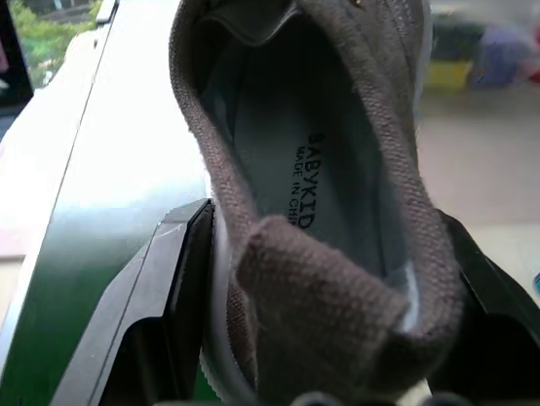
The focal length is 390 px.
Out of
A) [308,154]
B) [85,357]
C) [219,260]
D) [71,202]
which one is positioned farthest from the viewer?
[71,202]

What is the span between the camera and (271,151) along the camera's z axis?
4.11 inches

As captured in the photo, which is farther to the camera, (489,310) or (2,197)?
(2,197)

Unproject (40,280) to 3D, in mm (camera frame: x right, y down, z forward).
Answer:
(-80, 27, 134)

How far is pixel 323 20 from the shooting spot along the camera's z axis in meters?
0.071

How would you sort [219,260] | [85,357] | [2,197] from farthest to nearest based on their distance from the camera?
[2,197], [219,260], [85,357]

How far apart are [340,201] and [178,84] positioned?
0.048m

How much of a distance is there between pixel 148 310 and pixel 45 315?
85 millimetres

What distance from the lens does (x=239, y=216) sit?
0.212 ft

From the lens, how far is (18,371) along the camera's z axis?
11.4 cm

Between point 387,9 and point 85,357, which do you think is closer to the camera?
point 85,357

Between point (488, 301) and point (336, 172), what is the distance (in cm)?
4.9

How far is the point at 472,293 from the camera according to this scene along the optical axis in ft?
0.214

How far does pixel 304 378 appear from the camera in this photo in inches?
2.52

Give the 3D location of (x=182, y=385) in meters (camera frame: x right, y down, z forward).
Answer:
(-0.015, 0.032, 0.068)

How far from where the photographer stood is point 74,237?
0.145m

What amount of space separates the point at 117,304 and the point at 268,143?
0.190 feet

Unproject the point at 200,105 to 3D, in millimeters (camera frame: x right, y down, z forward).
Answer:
(-15, -21, 81)

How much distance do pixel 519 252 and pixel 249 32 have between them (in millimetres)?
221

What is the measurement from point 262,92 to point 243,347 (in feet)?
0.219

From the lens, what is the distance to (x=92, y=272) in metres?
0.135

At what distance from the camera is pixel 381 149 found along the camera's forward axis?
0.243 ft

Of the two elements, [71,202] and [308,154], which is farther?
[71,202]
